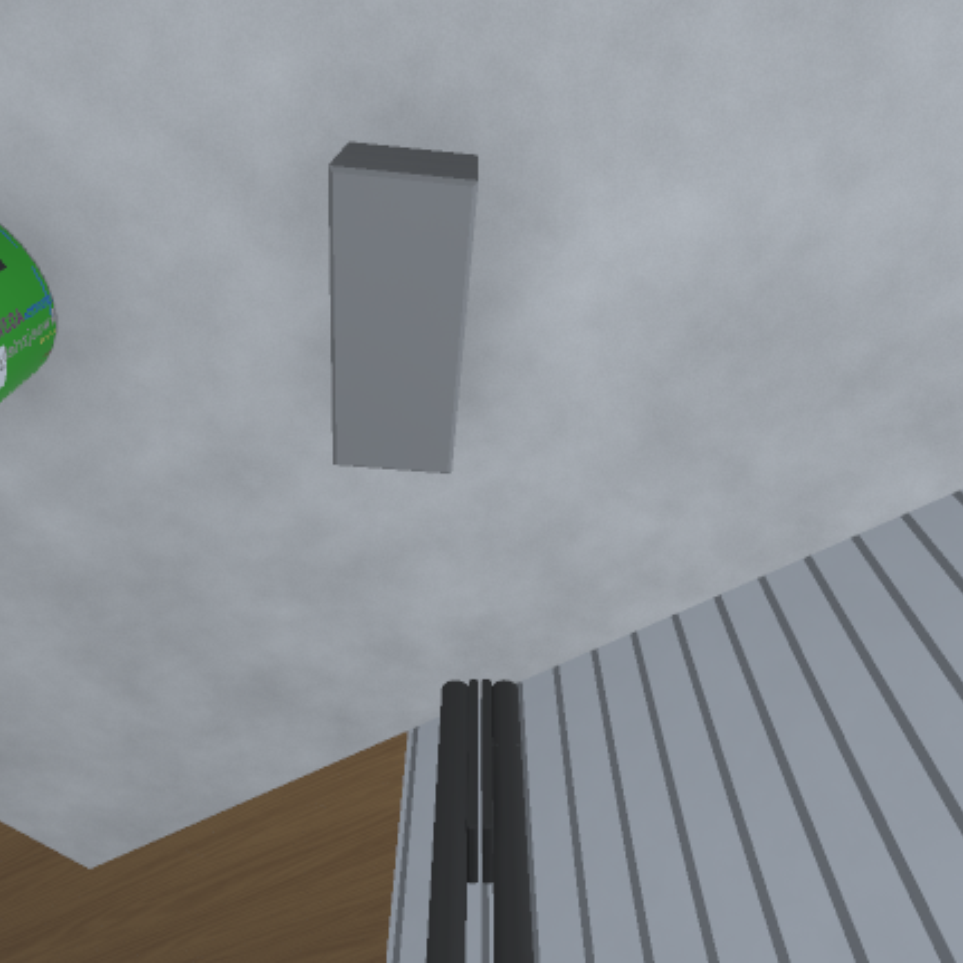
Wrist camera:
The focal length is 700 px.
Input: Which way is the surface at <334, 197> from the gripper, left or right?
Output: left
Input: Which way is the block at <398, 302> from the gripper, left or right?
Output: left
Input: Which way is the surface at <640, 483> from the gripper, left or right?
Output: right
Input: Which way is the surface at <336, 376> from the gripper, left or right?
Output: left
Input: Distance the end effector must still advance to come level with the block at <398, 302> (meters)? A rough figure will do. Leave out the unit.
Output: 0.11
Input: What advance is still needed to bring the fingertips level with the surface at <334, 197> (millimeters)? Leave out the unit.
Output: 114
